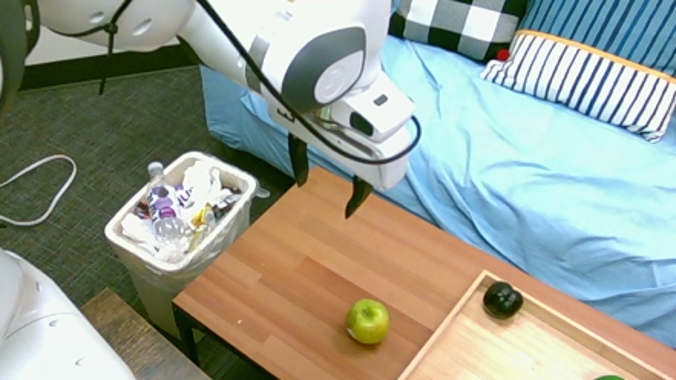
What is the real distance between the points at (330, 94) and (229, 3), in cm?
13.5
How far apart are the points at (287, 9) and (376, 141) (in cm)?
18.7
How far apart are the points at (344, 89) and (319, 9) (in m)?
0.083
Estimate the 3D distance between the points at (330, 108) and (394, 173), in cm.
11.1
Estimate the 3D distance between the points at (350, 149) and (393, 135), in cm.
6.6
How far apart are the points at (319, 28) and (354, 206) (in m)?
0.303
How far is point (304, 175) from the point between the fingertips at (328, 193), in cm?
4.3
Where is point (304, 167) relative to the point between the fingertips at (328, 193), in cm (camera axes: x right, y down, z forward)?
-3.5, -3.6, -0.7
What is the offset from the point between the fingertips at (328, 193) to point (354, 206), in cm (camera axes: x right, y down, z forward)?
3.0, 1.7, -4.4
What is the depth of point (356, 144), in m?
0.726
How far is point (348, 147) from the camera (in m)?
0.739
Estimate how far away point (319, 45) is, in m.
0.561
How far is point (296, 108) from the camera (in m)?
0.600
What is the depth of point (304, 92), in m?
0.579
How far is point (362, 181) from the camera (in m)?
0.765
